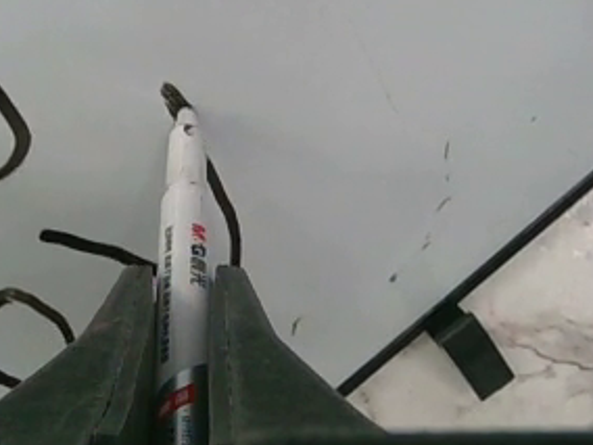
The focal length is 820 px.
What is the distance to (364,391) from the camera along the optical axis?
28.1cm

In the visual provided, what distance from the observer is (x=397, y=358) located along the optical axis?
0.280m

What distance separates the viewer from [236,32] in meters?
0.178

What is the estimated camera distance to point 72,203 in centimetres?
18.5

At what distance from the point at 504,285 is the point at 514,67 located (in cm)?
8.6

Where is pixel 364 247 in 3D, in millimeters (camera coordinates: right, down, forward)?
(18, 7, 233)

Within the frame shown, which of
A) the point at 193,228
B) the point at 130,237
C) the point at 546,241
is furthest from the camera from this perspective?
the point at 546,241

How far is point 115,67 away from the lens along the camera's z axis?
0.561 ft

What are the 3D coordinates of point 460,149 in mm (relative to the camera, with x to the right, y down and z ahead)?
(44, -20, 227)

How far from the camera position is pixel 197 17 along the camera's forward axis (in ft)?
0.565

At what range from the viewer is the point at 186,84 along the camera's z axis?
180 millimetres

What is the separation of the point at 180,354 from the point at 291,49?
89mm

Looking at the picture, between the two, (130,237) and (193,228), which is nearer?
(193,228)

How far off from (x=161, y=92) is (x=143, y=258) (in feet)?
0.147

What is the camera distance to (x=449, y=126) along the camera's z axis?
0.221m

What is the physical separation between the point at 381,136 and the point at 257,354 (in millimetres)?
115

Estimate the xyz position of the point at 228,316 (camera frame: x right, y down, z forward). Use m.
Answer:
(-0.010, 0.014, 0.122)

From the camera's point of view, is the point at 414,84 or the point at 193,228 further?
the point at 414,84

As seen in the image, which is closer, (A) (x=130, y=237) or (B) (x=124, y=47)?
(B) (x=124, y=47)

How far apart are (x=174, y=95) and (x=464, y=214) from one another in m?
0.101

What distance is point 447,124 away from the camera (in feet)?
0.722

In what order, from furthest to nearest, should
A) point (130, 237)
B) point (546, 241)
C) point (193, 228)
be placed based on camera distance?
point (546, 241)
point (130, 237)
point (193, 228)

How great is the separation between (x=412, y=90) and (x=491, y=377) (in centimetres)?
10.1
